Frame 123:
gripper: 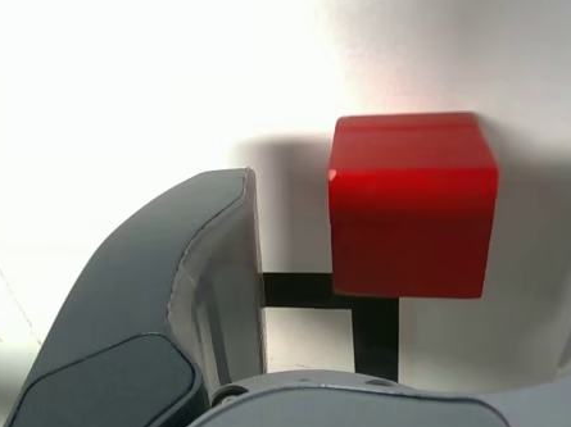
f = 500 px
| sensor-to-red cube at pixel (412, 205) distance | 127mm |
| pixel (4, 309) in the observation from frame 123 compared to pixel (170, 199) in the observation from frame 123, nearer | Pixel (170, 199) in the observation from frame 123 |
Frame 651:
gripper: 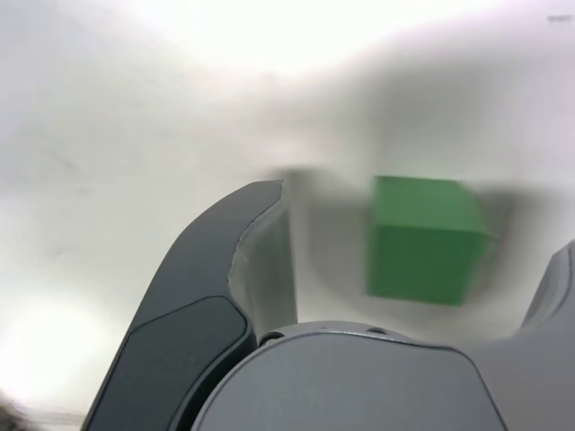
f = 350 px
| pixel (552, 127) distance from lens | 138mm |
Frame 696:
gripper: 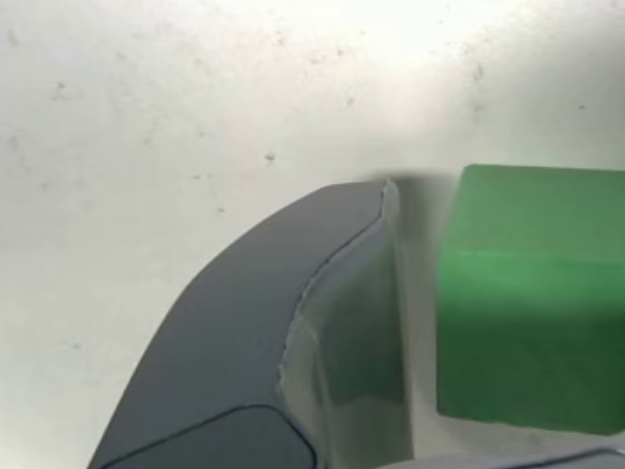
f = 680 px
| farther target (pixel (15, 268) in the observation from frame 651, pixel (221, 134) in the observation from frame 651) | Pixel (15, 268) in the observation from frame 651 |
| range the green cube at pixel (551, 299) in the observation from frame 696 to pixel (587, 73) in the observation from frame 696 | 54mm |
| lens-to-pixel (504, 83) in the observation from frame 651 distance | 133mm |
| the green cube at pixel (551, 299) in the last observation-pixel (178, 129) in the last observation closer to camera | The green cube at pixel (551, 299) in the last observation |
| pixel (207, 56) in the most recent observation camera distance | 157mm |
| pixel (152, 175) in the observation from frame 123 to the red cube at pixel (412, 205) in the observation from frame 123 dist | 98mm |
